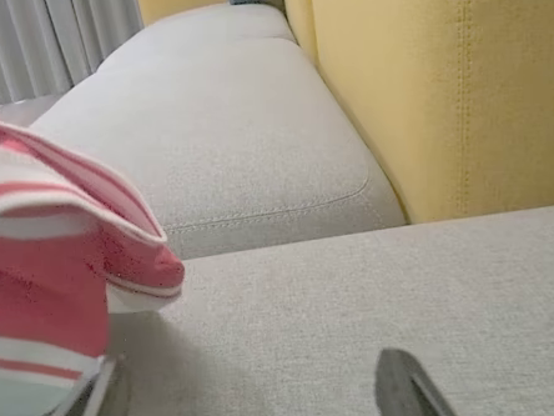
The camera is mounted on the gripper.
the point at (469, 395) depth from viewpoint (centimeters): 24.4
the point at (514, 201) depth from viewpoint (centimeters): 55.2
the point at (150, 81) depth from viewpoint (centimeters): 112.8
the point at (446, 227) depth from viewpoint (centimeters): 42.2
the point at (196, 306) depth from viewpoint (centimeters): 34.8
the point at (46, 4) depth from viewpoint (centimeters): 362.7
